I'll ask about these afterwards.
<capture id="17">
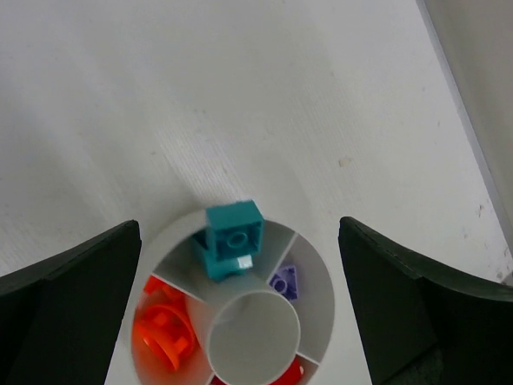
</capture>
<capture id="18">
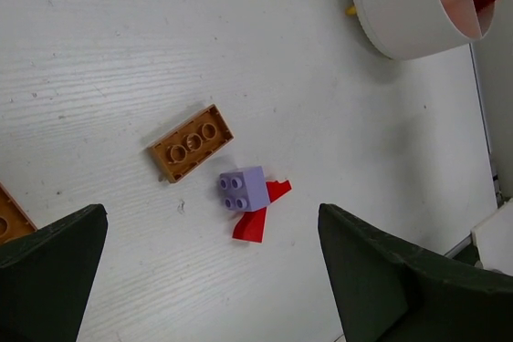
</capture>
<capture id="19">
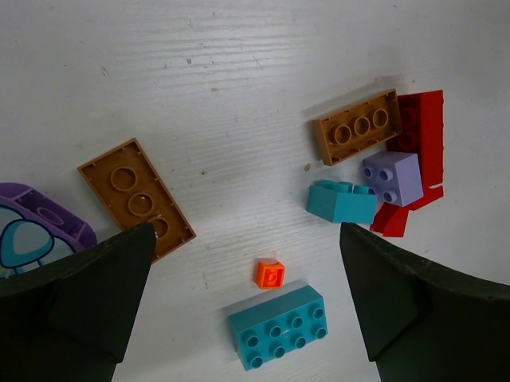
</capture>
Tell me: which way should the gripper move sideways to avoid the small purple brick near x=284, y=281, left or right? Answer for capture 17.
left
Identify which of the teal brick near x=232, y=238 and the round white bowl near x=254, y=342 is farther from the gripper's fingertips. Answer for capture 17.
the round white bowl
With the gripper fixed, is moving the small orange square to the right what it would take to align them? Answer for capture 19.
no
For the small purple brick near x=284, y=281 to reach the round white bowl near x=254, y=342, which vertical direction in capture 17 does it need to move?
down
